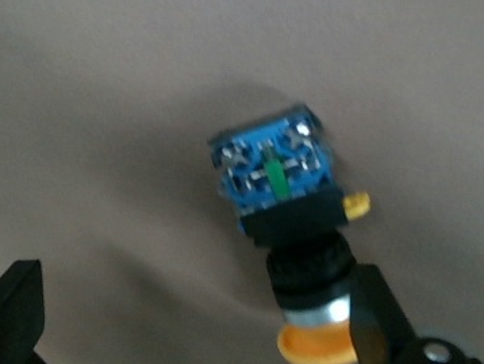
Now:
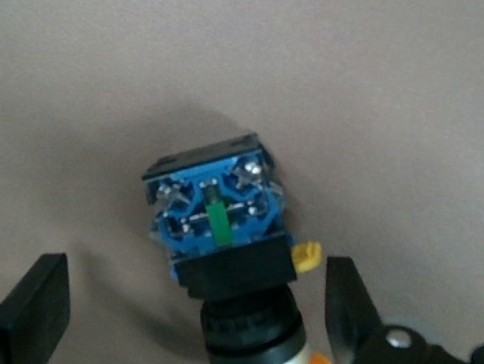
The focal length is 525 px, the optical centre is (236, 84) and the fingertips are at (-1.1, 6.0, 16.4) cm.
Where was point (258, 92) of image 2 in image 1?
[303, 66]
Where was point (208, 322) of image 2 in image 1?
[273, 267]
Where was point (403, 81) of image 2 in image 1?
[434, 47]
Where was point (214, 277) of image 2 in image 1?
[276, 226]
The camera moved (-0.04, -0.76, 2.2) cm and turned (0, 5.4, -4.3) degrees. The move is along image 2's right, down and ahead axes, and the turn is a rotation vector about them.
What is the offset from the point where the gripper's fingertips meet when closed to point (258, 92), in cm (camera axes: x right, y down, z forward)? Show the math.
In image 1: (303, 66)
Lens distortion: small
Without the rotation = (303, 66) rotated by (0, -5.4, 4.3) degrees = (254, 69)
Parallax in y = 69 − 92 = -23 px
Pixels from centre = 69 − 84 = -15 px
Depth = (focal length × move down − pixels from centre × move ahead) / parallax = (525 × (-0.76) − (-15) × 2.2) / (-23) = (-399 − (-33)) / (-23) = -366 / (-23) = 15.9 cm
Right of the camera = (x − centre x) × depth / focal length = (258 − 236) × 15.9 / 525 = 0.7 cm
Down from the camera = (y − centre y) × depth / focal length = (92 − 84) × 15.9 / 525 = 0.2 cm
From the fingertips = (right, down, depth) − fingertips = (0.7, 0.2, 15.9) − (-1.1, 6.0, 16.4) = (1.8, -5.8, -0.5) cm
Between the fingers? no
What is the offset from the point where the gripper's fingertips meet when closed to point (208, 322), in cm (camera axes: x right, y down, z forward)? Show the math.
In image 1: (273, 267)
Lens distortion: small
Without the rotation = (273, 267) rotated by (0, -5.4, 4.3) degrees = (210, 267)
Parallax in y = 267 − 322 = -55 px
Pixels from centre = 267 − 84 = 183 px
Depth = (focal length × move down − pixels from centre × move ahead) / parallax = (525 × (-0.76) − 183 × 2.2) / (-55) = (-399 − 402.6) / (-55) = -801.6 / (-55) = 14.6 cm
Right of the camera = (x − centre x) × depth / focal length = (208 − 236) × 14.6 / 525 = -0.8 cm
Down from the camera = (y − centre y) × depth / focal length = (322 − 84) × 14.6 / 525 = 6.6 cm
From the fingertips = (right, down, depth) − fingertips = (-0.8, 6.6, 14.6) − (-1.1, 6.0, 16.4) = (0.3, 0.6, -1.8) cm
Between the fingers? yes
